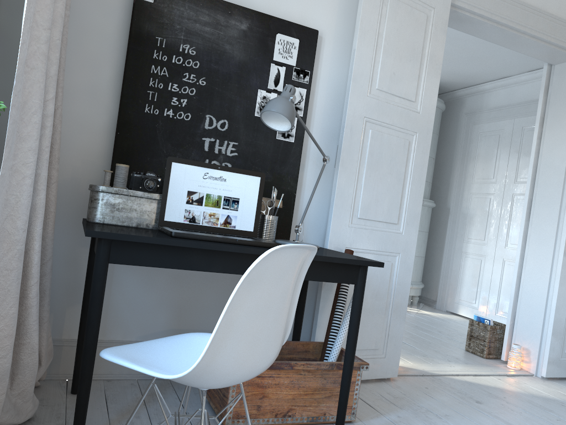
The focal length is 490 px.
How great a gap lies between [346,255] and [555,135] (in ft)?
8.04

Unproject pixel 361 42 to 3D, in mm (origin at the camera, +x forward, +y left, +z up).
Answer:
(2612, -417, 951)

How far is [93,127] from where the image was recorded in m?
2.28

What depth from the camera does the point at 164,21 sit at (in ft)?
7.62

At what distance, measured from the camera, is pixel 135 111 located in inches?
90.4

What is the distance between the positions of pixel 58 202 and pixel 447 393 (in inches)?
92.6

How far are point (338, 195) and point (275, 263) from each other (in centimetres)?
143

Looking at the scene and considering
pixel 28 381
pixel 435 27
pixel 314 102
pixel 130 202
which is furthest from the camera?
pixel 435 27

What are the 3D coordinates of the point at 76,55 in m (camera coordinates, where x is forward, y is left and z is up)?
(2.24, 0.94, 0.76)

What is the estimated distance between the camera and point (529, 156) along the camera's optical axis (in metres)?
5.23

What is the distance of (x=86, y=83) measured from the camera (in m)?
2.26

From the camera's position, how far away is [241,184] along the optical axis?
2.18 meters

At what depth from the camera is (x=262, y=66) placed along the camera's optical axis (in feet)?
8.30

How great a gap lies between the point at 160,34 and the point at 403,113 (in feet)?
4.57

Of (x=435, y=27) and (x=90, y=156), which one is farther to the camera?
(x=435, y=27)

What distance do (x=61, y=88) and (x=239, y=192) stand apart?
824mm

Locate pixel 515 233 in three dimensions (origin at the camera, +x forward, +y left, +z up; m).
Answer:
(5.27, -2.50, -0.13)

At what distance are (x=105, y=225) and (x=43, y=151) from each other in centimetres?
42

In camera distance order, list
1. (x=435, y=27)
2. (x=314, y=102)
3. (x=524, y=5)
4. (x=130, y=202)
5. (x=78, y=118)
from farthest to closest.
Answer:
(x=524, y=5) > (x=435, y=27) > (x=314, y=102) > (x=78, y=118) > (x=130, y=202)

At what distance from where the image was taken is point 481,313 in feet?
18.2

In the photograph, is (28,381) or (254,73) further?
(254,73)

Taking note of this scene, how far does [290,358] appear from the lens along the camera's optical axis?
95.3 inches

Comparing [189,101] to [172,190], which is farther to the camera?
[189,101]
